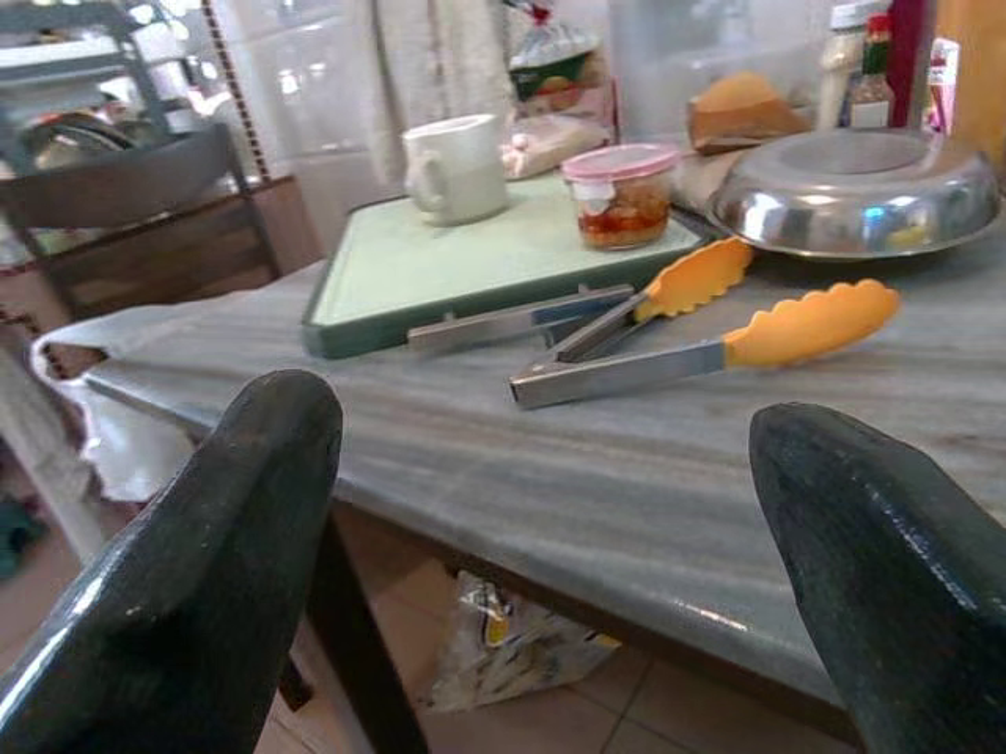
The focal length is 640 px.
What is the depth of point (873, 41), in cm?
55.7
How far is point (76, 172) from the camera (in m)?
1.012
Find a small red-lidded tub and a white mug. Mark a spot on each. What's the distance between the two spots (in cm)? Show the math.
Small red-lidded tub: at (623, 193), depth ≈ 42.0 cm
White mug: at (458, 164), depth ≈ 55.4 cm
Gap in the image plane ≈ 13.5 cm
Depth gap = 55.4 − 42.0 = 13.4 cm
Total distance = √(gap in the image plane² + depth gap²) = √(13.5² + 13.4²) = 19.0 cm
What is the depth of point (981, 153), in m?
0.386
